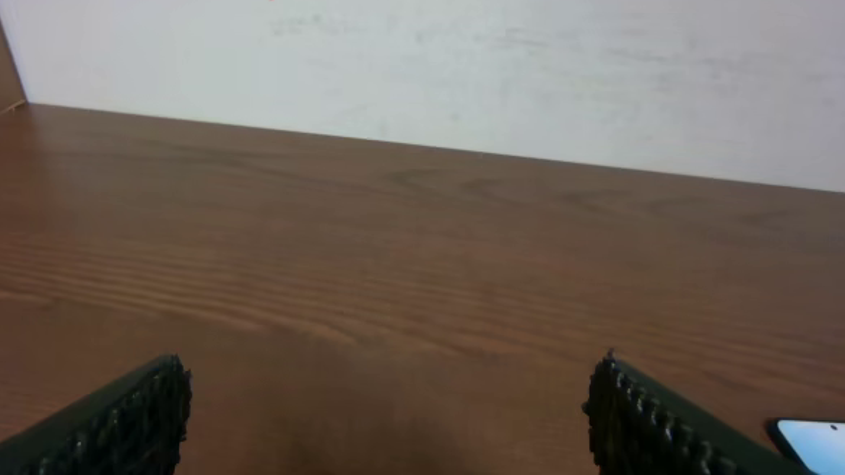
The side of the gripper that the phone is on is the right.
Along where the gripper points, the separation between its tips and the phone is 0.116 metres.
